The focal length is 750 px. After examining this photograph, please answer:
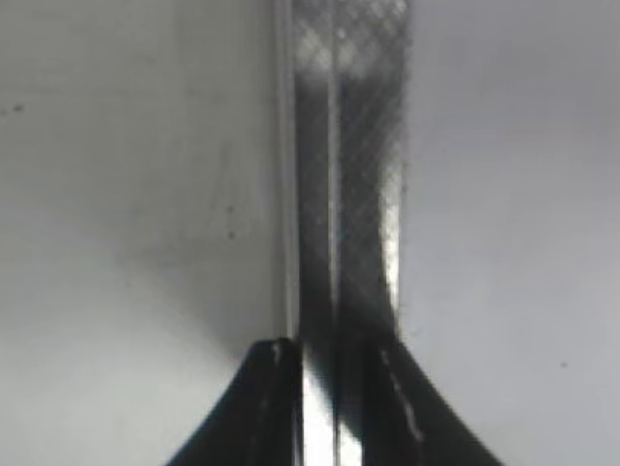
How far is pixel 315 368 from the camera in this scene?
4.59 inches

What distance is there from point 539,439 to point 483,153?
62mm

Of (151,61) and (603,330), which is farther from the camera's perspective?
(603,330)

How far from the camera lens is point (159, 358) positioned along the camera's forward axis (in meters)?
0.13

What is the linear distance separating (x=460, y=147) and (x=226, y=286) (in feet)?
0.15

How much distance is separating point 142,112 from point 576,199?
0.239 feet

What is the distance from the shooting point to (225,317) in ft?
0.43

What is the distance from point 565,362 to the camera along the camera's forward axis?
0.14 meters

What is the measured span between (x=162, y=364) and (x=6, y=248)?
0.03 meters

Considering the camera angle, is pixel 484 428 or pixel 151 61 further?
pixel 484 428

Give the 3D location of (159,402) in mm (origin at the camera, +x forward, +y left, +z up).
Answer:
(132, 26, -29)

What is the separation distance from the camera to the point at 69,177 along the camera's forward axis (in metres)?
0.11

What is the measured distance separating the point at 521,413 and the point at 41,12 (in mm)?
109

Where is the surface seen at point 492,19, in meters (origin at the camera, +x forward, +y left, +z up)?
(0.112, -0.027, 0.032)

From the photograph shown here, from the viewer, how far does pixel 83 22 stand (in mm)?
105

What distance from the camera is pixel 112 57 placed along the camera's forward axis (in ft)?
0.35

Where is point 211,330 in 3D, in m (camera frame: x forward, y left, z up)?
(0.131, 0.017, -0.017)

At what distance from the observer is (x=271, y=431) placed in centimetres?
9.1

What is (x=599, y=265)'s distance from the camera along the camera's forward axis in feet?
0.43

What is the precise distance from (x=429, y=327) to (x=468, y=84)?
0.04m

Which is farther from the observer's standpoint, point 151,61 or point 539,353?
point 539,353
